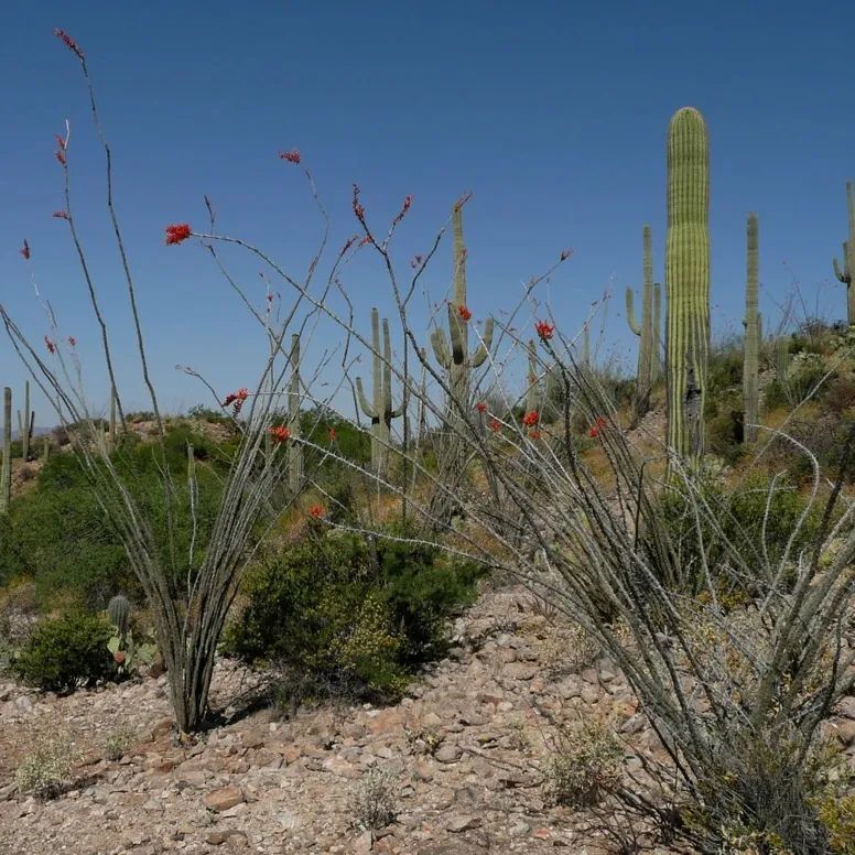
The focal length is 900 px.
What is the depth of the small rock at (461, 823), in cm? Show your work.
Opposite edges: (445, 827), (482, 819)
Actual size ≈ 13.2 cm
Size in pixels = sqrt((482 - 445)^2 + (827 - 819)^2) = 38 px
Distance = focal length * actual size / size in pixels = 900 * 13.2 / 38 = 312.6 cm
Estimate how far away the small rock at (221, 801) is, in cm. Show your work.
Opposite edges: (204, 805), (243, 793)
Actual size ≈ 16.2 cm
Size in pixels = sqrt((243 - 204)^2 + (805 - 793)^2) = 41 px
Distance = focal length * actual size / size in pixels = 900 * 16.2 / 41 = 355.6 cm
